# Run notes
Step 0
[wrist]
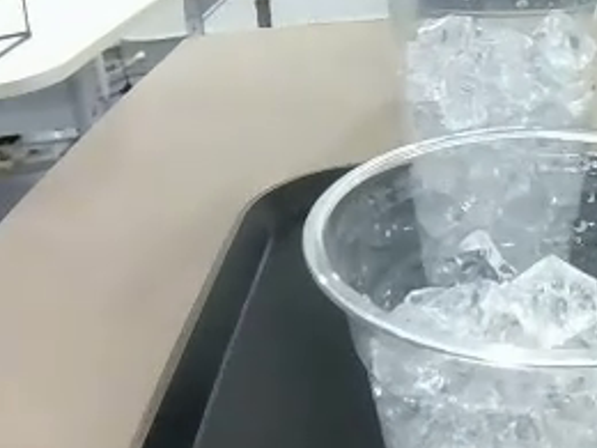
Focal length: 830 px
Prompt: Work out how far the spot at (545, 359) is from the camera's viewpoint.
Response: ~112 mm

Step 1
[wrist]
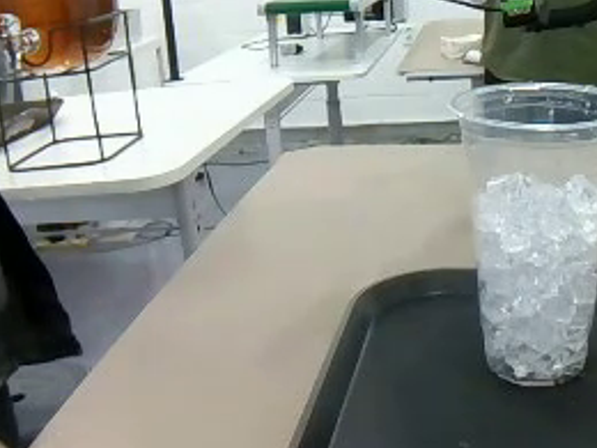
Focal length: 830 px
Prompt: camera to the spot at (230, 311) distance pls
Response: ~562 mm

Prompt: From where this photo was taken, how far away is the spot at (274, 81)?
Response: ~1368 mm

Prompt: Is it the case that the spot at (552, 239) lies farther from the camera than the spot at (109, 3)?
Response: nope

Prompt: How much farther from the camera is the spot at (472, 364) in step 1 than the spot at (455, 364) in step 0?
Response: 333 mm

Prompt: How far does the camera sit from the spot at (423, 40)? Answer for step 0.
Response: ~254 mm

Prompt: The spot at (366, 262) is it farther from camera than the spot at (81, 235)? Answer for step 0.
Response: nope

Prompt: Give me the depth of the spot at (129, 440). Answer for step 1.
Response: ~429 mm

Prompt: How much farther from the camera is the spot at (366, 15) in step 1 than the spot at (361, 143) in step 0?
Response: 2270 mm

